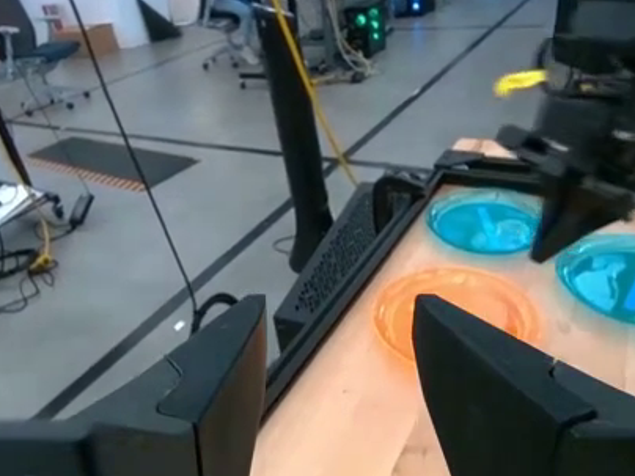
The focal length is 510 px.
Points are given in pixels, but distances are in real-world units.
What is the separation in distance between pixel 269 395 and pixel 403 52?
5.192 m

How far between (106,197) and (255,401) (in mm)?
3192

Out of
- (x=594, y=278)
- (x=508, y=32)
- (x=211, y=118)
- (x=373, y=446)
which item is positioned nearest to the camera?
(x=373, y=446)

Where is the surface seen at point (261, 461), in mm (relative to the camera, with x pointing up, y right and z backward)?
(-178, -45, -403)

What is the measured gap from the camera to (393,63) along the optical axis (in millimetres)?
4867

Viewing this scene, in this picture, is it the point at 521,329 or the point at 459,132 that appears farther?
the point at 459,132

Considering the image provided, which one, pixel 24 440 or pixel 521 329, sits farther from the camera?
pixel 521 329

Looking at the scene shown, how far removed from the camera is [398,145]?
10.498 ft

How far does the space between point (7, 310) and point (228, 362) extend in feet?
8.054

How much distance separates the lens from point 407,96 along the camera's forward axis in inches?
157.31

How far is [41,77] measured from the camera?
493.4 cm

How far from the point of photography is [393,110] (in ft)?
12.295

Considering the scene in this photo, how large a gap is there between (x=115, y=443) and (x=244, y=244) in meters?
2.361

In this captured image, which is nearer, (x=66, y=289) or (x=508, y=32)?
(x=66, y=289)

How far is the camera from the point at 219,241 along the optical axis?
2.418 m

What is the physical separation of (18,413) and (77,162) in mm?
2344

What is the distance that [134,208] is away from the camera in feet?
9.266

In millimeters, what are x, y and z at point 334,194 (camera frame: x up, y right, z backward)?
(229, 83, -2662)

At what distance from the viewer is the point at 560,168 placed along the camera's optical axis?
1.370 ft

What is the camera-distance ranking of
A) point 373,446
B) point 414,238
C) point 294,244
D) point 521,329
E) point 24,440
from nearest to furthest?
point 24,440, point 373,446, point 521,329, point 414,238, point 294,244

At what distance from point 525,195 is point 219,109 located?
3843mm

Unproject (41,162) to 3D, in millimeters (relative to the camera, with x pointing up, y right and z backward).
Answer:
(556, -2037, -3650)

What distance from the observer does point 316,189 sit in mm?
1925
